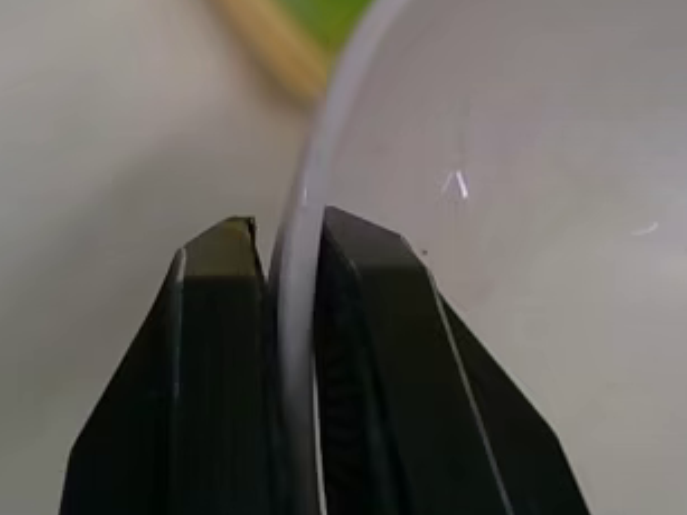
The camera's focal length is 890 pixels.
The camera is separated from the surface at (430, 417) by 2.7 in.
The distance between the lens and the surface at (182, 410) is 2.6 in.
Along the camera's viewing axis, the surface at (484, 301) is 5.7 in out.
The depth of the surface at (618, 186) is 5.9 in.
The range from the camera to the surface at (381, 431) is 2.6 in.
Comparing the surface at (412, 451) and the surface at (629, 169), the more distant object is the surface at (629, 169).
